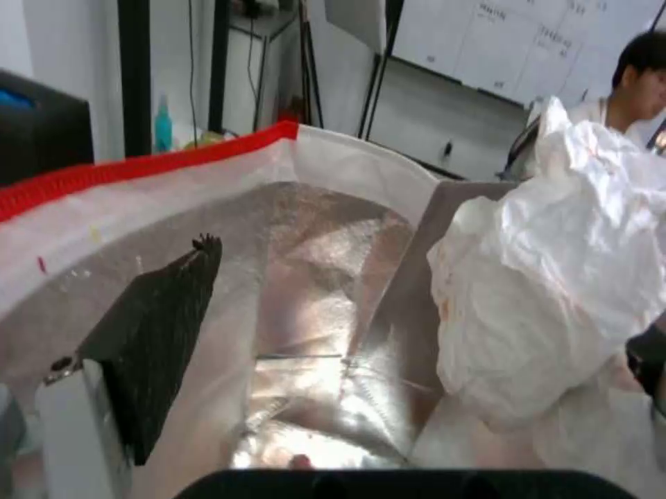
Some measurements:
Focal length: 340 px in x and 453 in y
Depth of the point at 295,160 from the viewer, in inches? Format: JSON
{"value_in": 8.2}
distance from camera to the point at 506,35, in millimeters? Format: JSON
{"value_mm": 2238}
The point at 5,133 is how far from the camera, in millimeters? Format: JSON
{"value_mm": 461}
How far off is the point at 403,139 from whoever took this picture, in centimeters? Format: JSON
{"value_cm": 268.0}
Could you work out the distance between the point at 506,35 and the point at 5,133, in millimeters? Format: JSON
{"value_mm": 2576}
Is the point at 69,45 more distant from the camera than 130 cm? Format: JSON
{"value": false}
